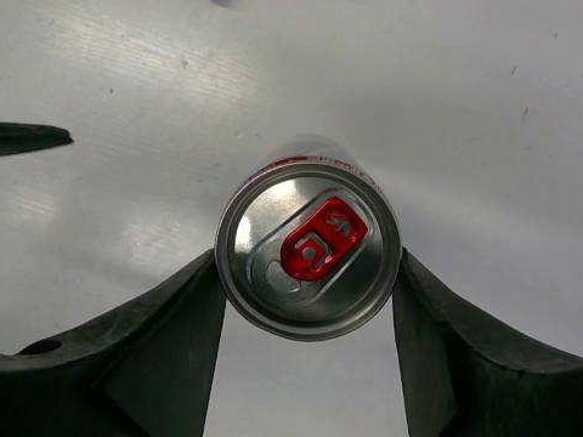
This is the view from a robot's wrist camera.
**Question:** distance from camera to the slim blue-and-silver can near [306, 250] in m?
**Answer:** 0.130 metres.

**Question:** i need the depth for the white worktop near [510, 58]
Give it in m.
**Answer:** 0.382 metres.

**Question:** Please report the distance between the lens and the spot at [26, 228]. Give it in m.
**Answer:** 0.412 metres.

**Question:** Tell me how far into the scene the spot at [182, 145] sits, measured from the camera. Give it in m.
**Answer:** 0.399 metres.

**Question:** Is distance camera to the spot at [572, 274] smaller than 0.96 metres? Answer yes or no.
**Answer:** Yes.

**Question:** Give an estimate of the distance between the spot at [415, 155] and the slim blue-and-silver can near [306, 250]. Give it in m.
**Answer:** 0.290 metres.

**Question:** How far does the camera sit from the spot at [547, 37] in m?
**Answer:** 0.379 metres.

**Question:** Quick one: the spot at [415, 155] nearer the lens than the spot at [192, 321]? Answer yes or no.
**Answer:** No.

